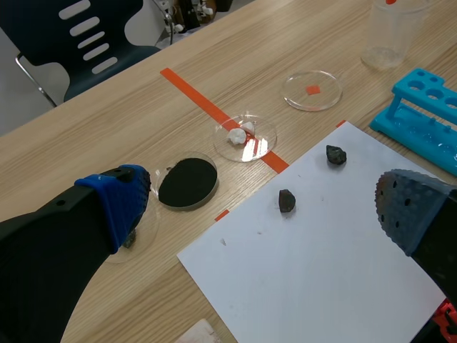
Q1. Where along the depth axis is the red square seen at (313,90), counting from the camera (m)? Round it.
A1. ~0.45 m

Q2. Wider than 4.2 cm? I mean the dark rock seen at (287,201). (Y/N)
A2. N

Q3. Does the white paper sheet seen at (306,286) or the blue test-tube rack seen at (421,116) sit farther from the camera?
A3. the blue test-tube rack

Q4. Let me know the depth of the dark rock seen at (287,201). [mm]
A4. ~324 mm

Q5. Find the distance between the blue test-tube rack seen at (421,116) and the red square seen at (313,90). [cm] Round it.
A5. ~16 cm

